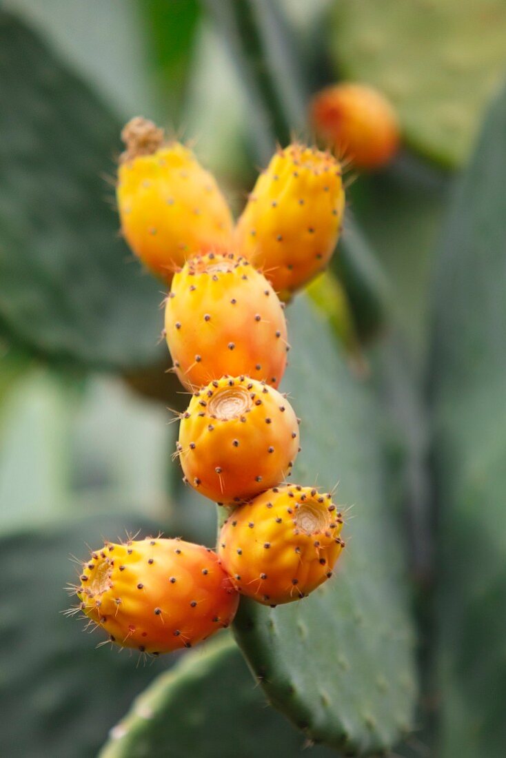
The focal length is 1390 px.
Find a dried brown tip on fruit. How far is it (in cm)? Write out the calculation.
Location: (140, 138)
Edges: (120, 162), (155, 123)
Size in pixels = √((155 − 120)² + (162 − 123)²) = 52 px
Actual size ≈ 2.5 cm
Depth = focal length × actual size / size in pixels = 1390 × 2.5 / 52 = 66.8 cm
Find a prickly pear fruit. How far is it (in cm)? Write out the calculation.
Location: (167, 200)
Edges: (134, 118), (189, 255)
Size in pixels = √((189 − 134)² + (255 − 118)²) = 148 px
Actual size ≈ 7.1 cm
Depth = focal length × actual size / size in pixels = 1390 × 7.1 / 148 = 66.7 cm
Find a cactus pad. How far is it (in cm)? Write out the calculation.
Location: (365, 591)
Edges: (301, 300), (350, 750)
Size in pixels = √((350 − 301)² + (750 − 300)²) = 453 px
Actual size ≈ 23.9 cm
Depth = focal length × actual size / size in pixels = 1390 × 23.9 / 453 = 73.3 cm
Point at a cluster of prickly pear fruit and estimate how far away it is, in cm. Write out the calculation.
Location: (225, 391)
Edges: (205, 637), (278, 152)
Size in pixels = √((278 − 205)² + (637 − 152)²) = 490 px
Actual size ≈ 20.5 cm
Depth = focal length × actual size / size in pixels = 1390 × 20.5 / 490 = 58.2 cm
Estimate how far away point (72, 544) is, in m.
0.934
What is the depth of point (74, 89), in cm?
95.3
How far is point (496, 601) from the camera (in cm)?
85.3
